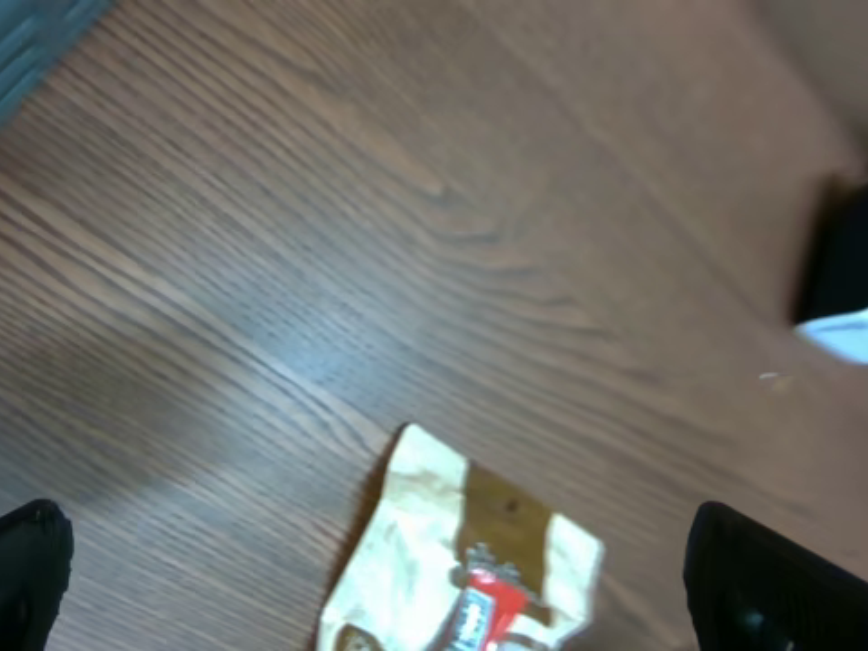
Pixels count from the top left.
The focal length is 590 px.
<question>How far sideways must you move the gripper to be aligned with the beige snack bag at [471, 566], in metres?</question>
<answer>right: 0.048 m</answer>
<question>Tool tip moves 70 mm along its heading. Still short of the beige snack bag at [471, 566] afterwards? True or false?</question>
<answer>true</answer>
